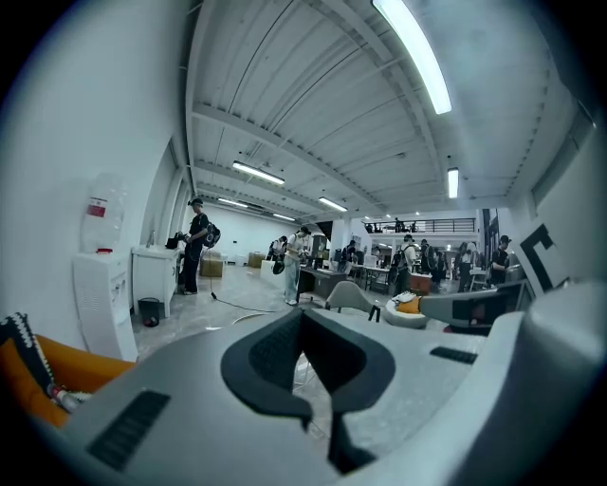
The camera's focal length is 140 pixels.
depth of point (369,199)	3.92 m.
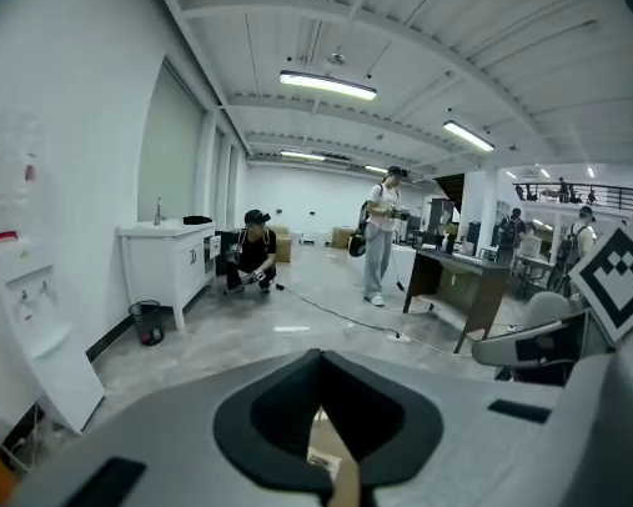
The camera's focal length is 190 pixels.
depth of point (232,334)	1.37 m.
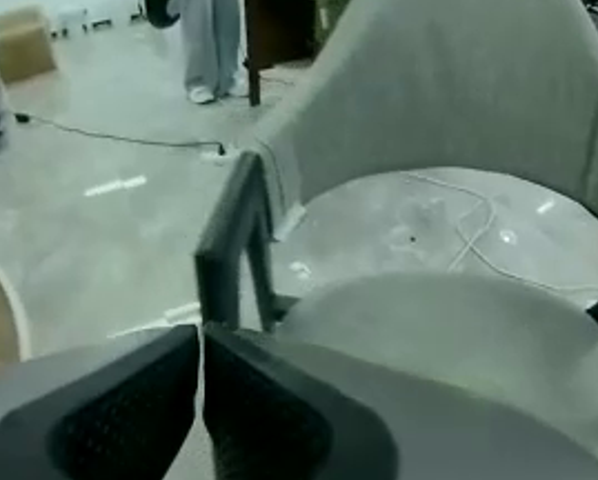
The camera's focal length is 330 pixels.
depth of point (83,163)	1.31 m.
